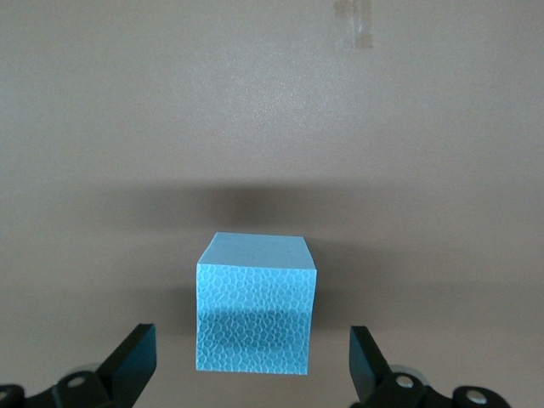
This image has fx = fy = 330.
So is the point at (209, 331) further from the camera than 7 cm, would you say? Yes
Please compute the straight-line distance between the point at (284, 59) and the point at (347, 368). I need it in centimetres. 23.0 cm
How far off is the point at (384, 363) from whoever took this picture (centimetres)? Depth: 11.7 cm.
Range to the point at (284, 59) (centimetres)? It's roughly 20.9 cm from the lens.
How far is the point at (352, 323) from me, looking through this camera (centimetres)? I'd estimate 24.8 cm.
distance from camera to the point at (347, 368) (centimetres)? 25.5 cm, roughly.
